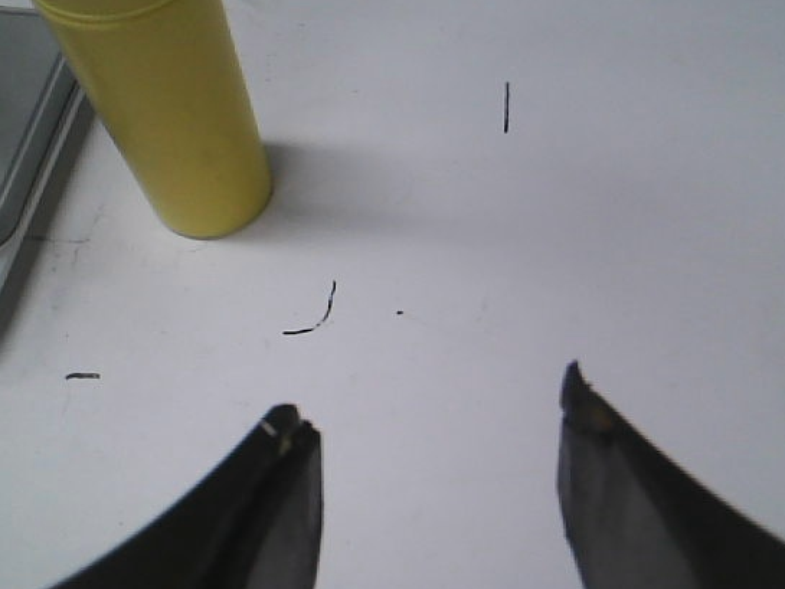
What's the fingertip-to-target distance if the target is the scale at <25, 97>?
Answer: It measures 335mm.
